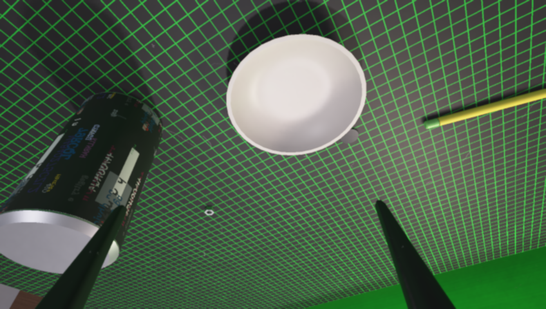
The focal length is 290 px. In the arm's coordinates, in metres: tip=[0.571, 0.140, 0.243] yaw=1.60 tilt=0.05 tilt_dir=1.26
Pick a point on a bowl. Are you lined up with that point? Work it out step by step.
Bowl: at (296, 94)
Spot straight below the gripper: (251, 34)
Error right in the picture ≈ 0.033 m
Error up in the picture ≈ -0.049 m
Picture right, in the arm's axes = (cos(yaw), sin(yaw)) = (cos(1.60), sin(1.60)) = (-0.029, 1.000)
Picture up, in the arm's axes = (-sin(yaw), cos(yaw)) = (-1.000, -0.029)
Move = error right × picture right + error up × picture up = 0.033 × (-0.029, 1.000) + (-0.049) × (-1.000, -0.029) = (0.048, 0.034) m
New position = tip + move = (0.571, 0.140) + (0.048, 0.034) = (0.619, 0.174) m
Length of the move = √(0.048² + 0.034²) = 0.059 m
Lined up (within 0.02 m)? 0.059 ≥ 0.02, so no
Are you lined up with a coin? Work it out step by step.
Coin: at (349, 136)
Spot straight below the gripper: (251, 34)
Error right in the picture ≈ 0.085 m
Error up in the picture ≈ -0.100 m
Picture right, in the arm's axes = (cos(yaw), sin(yaw)) = (cos(1.60), sin(1.60)) = (-0.029, 1.000)
Picture up, in the arm's axes = (-sin(yaw), cos(yaw)) = (-1.000, -0.029)
Move = error right × picture right + error up × picture up = 0.085 × (-0.029, 1.000) + (-0.100) × (-1.000, -0.029) = (0.098, 0.088) m
New position = tip + move = (0.571, 0.140) + (0.098, 0.088) = (0.669, 0.228) m
Length of the move = √(0.098² + 0.088²) = 0.132 m
Lined up (within 0.02 m)? 0.132 ≥ 0.02, so no
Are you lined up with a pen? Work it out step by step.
Pen: at (485, 109)
Spot straight below the gripper: (251, 34)
Error right in the picture ≈ 0.200 m
Error up in the picture ≈ -0.073 m
Picture right, in the arm's axes = (cos(yaw), sin(yaw)) = (cos(1.60), sin(1.60)) = (-0.029, 1.000)
Picture up, in the arm's axes = (-sin(yaw), cos(yaw)) = (-1.000, -0.029)
Move = error right × picture right + error up × picture up = 0.200 × (-0.029, 1.000) + (-0.073) × (-1.000, -0.029) = (0.067, 0.202) m
New position = tip + move = (0.571, 0.140) + (0.067, 0.202) = (0.638, 0.342) m
Length of the move = √(0.067² + 0.202²) = 0.213 m
Lined up (within 0.02 m)? 0.213 ≥ 0.02, so no
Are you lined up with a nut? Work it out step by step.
Nut: at (209, 210)
Spot straight below the gripper: (251, 34)
Error right in the picture ≈ -0.066 m
Error up in the picture ≈ -0.198 m
Picture right, in the arm's axes = (cos(yaw), sin(yaw)) = (cos(1.60), sin(1.60)) = (-0.029, 1.000)
Picture up, in the arm's axes = (-sin(yaw), cos(yaw)) = (-1.000, -0.029)
Move = error right × picture right + error up × picture up = -0.066 × (-0.029, 1.000) + (-0.198) × (-1.000, -0.029) = (0.200, -0.060) m
New position = tip + move = (0.571, 0.140) + (0.200, -0.060) = (0.771, 0.080) m
Length of the move = √(0.200² + (-0.060)²) = 0.209 m
Lined up (within 0.02 m)? 0.209 ≥ 0.02, so no
